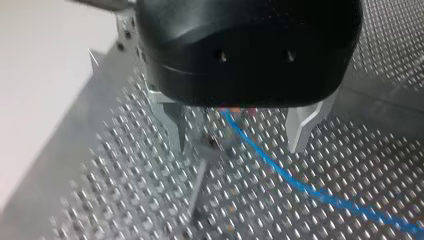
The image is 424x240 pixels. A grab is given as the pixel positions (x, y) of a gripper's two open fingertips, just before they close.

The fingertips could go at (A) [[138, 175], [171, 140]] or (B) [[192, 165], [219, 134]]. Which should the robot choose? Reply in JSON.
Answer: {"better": "B", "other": "misses"}

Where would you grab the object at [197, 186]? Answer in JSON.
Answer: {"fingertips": [[188, 164], [220, 134]]}

